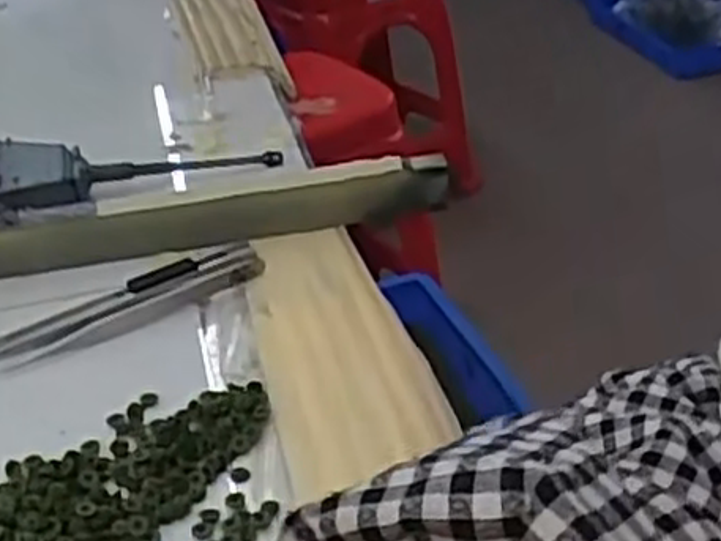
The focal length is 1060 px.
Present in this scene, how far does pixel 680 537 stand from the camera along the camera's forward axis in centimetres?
22.5

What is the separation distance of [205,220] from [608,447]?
0.278 meters

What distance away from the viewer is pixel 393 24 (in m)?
2.122

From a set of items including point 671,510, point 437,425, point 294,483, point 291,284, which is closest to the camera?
point 671,510

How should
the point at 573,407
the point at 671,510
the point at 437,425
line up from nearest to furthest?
the point at 671,510 → the point at 573,407 → the point at 437,425

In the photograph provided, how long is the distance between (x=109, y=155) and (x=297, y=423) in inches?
46.52

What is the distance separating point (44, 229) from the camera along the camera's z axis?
512 mm

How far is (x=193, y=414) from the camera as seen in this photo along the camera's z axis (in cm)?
41.0

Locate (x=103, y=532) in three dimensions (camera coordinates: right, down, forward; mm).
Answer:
(-87, 89, 355)

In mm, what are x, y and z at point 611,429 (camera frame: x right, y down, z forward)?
(73, 46, 302)

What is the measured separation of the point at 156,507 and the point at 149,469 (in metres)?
0.020

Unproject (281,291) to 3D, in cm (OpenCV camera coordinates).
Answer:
(-3.5, 1.0, 48.0)

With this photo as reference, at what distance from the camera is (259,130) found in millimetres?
652

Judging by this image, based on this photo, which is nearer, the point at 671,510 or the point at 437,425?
the point at 671,510

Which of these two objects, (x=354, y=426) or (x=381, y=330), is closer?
(x=354, y=426)

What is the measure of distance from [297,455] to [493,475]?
0.205m

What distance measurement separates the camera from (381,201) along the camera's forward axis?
0.527 meters

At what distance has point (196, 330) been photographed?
0.485m

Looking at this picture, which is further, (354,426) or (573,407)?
(354,426)

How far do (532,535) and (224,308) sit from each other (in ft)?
1.049

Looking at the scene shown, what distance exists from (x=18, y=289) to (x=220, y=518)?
201mm

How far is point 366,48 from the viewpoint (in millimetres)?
2123

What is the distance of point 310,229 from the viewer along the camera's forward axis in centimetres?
53.3
